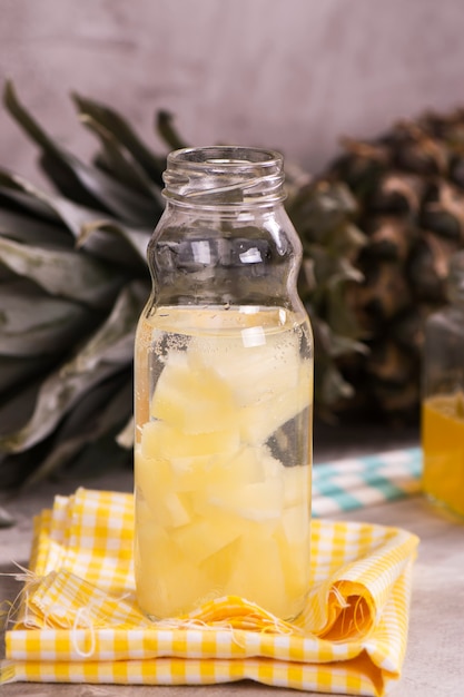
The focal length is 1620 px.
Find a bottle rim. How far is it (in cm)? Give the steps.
Pixel: (224, 176)
Edge pixels: (163, 176), (284, 176)
Apparent size = 284 - 163 = 121 px
Real size ≈ 4.3 cm
Depth = focal length · real size / apparent size = 1620 · 4.3 / 121 = 57.6 cm
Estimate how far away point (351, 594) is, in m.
0.581
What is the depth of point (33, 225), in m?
0.774
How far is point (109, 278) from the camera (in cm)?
77.3
